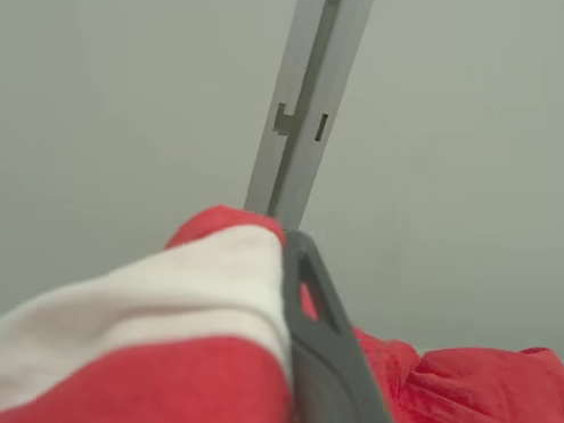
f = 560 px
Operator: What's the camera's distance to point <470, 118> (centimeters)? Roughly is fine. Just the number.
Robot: 73
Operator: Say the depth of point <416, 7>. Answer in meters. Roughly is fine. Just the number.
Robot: 0.67
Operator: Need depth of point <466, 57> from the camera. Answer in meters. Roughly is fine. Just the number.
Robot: 0.70
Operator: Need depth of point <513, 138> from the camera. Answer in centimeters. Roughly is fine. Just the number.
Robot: 75
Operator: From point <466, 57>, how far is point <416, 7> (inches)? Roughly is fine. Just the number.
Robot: 4
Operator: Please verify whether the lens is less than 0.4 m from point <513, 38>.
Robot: no
